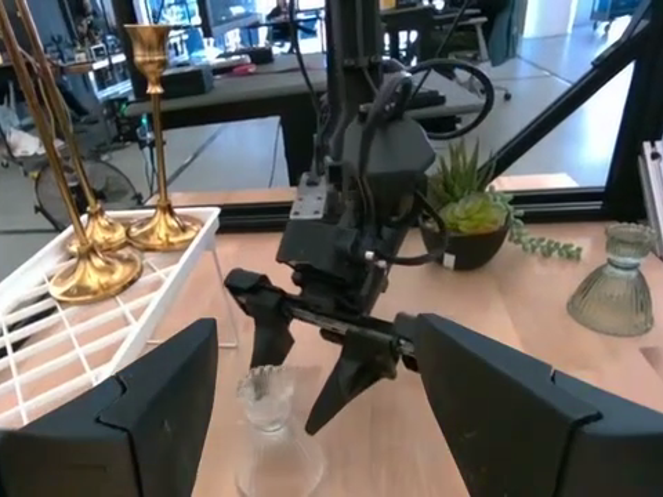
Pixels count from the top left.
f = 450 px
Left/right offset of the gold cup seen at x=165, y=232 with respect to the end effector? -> left 95 mm
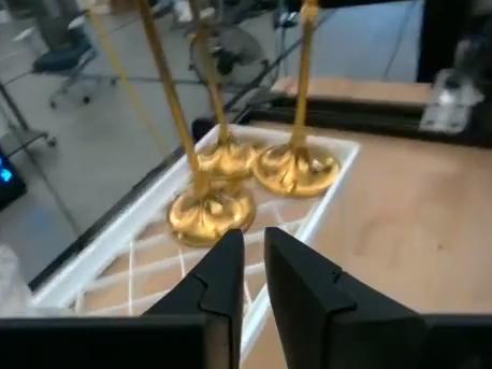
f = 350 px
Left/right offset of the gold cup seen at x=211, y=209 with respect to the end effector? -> left 15 mm
